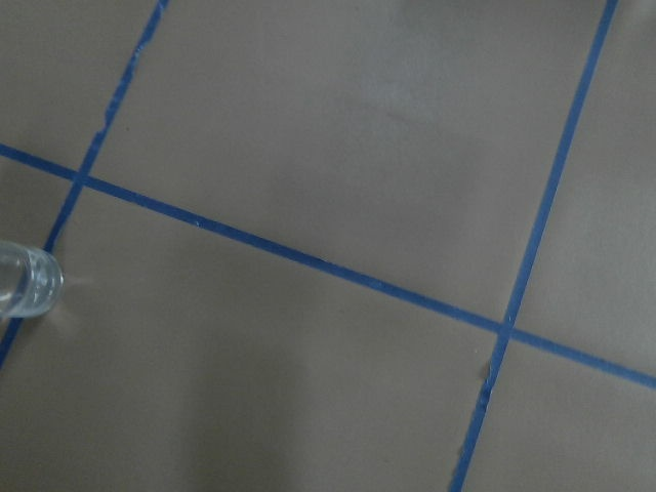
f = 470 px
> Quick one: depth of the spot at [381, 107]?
Estimated at 44.0 cm.
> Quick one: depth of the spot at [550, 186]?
Estimated at 43.5 cm.
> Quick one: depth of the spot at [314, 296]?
Estimated at 41.7 cm.
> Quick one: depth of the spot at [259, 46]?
Estimated at 44.4 cm.
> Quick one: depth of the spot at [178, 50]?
Estimated at 44.1 cm.
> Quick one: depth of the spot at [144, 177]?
Estimated at 42.6 cm.
